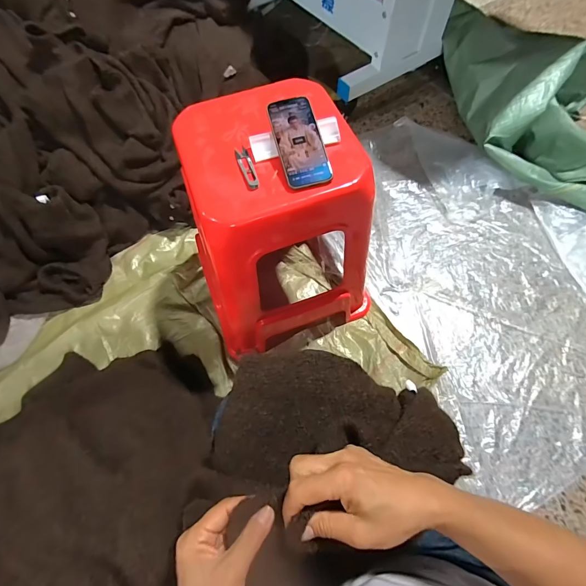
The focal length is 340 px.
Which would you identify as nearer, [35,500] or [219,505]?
[219,505]

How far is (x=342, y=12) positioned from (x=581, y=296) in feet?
4.111

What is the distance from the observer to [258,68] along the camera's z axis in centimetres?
111.9

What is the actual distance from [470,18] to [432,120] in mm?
389

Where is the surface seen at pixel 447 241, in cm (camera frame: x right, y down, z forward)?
(49.7, -16.7, 110.4)

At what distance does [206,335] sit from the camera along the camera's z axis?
0.960 metres

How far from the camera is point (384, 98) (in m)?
1.410

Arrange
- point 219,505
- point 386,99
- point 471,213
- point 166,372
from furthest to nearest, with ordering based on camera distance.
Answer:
1. point 386,99
2. point 471,213
3. point 166,372
4. point 219,505

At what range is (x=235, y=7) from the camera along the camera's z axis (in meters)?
1.435

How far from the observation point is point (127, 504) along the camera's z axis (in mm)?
647

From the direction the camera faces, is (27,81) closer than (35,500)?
No

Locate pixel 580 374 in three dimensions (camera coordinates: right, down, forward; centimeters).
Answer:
(77.3, 21.9, 93.1)

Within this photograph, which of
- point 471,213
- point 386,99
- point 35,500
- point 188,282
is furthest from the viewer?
point 386,99

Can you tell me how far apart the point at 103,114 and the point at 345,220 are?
0.801m

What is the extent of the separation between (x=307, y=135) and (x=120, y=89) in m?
0.711

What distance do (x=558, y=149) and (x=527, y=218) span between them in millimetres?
229

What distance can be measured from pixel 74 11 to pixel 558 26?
209.0cm

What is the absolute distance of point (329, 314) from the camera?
962 millimetres

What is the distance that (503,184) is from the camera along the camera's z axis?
3.697 feet

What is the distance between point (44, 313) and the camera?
100.0cm

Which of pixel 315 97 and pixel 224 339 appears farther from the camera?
pixel 224 339

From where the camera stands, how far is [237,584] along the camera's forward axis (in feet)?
0.960

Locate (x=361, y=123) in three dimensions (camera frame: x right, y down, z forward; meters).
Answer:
(0.274, -0.679, 1.362)
